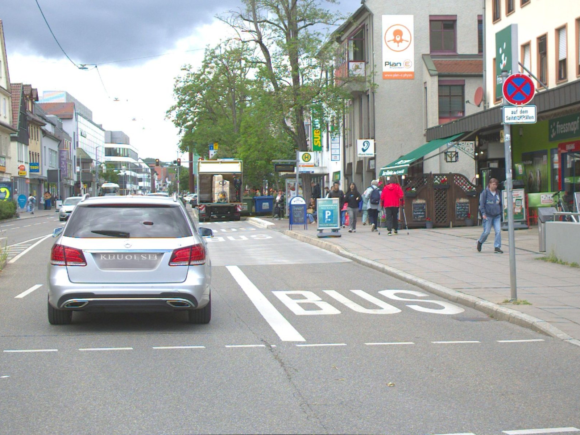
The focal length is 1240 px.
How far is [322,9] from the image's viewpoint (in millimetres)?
58005

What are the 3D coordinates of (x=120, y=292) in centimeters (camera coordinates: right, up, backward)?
(-174, -76, -1276)

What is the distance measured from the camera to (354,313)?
15.7 metres

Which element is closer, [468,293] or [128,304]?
[128,304]

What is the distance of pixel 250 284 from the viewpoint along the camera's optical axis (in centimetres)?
2059

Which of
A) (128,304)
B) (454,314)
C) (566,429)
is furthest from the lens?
(454,314)

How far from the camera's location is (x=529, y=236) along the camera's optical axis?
32030 mm

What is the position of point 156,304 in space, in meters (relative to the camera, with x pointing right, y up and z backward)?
(-1.39, -0.89, -12.83)

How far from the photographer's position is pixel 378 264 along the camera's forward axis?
25360 millimetres

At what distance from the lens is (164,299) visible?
1282 cm

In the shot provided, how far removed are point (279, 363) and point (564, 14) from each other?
100 feet

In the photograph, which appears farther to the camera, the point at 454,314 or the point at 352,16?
the point at 352,16

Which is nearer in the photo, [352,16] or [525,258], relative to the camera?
[525,258]

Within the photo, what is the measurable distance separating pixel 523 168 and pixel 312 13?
20.3 meters

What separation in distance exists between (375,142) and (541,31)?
1786 centimetres

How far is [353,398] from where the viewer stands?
9.30m

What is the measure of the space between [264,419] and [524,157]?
3574 cm

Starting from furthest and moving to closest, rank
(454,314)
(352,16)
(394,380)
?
(352,16) > (454,314) > (394,380)

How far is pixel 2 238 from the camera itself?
25152 mm

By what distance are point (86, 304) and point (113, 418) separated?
4.57 m

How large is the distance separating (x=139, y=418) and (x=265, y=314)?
7262 millimetres

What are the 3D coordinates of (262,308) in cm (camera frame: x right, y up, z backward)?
(-36, -118, -1624)

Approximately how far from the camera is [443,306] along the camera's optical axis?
661 inches
